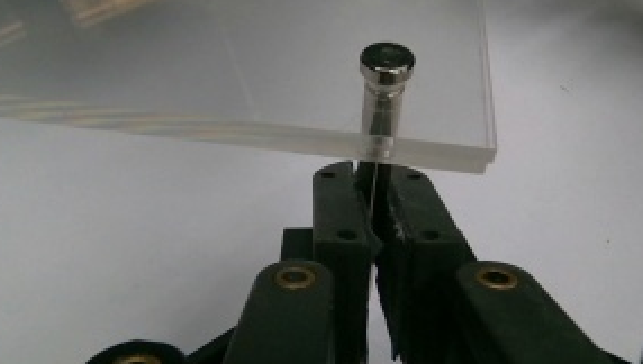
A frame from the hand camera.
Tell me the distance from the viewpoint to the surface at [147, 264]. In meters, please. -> ~0.136 m
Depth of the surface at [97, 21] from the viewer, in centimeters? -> ~19.0 cm
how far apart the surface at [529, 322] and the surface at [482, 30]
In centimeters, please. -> ~20.3 cm
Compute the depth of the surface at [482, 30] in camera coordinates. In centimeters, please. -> ~23.7 cm
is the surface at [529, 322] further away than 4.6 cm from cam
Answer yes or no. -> yes
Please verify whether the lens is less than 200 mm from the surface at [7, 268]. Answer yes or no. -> yes
